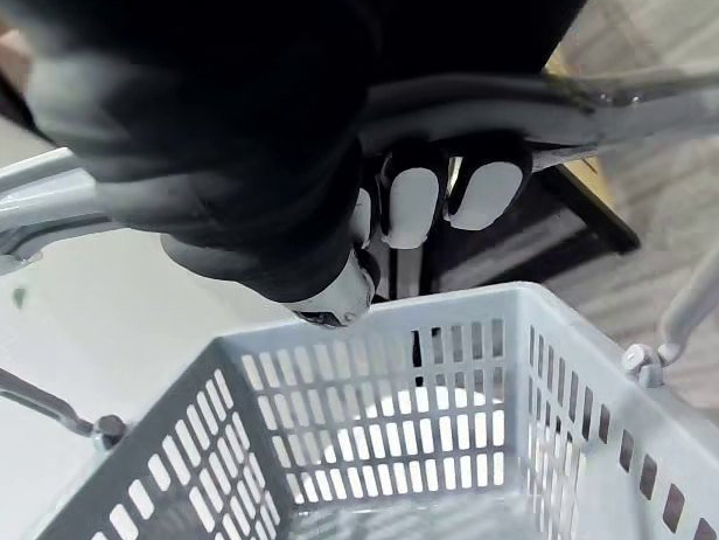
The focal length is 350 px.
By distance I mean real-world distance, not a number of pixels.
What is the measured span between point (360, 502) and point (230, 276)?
0.327m

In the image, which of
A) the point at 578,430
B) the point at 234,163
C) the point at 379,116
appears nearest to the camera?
the point at 234,163

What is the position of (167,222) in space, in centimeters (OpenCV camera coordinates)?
(-3.3, -0.8, 6.0)

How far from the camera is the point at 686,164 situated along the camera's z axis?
2.632 ft

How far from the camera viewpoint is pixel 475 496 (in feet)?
1.014

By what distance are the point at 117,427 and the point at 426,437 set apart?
0.246 metres

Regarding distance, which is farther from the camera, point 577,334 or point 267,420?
point 267,420

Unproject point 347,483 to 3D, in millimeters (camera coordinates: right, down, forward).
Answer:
(-11, 188, 304)

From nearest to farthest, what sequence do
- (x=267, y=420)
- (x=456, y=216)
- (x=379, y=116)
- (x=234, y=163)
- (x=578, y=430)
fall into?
(x=234, y=163) < (x=379, y=116) < (x=456, y=216) < (x=578, y=430) < (x=267, y=420)

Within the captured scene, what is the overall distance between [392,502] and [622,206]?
90.0 cm

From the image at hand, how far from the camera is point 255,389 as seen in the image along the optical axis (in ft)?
0.980

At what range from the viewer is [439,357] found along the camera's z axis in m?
0.294

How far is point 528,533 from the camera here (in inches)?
10.45

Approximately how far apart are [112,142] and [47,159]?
68 millimetres

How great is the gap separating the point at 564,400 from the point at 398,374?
0.422 ft

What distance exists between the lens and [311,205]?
0.223 feet

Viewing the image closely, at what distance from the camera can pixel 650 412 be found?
13.5cm

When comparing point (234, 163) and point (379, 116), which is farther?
point (379, 116)

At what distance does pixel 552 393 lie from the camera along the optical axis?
22.6cm

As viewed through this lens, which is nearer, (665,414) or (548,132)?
(548,132)

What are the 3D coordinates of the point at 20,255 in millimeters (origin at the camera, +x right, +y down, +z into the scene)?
(-102, -4, 101)

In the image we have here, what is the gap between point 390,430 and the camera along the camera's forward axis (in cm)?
32.2

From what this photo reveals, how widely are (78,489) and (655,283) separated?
945 millimetres
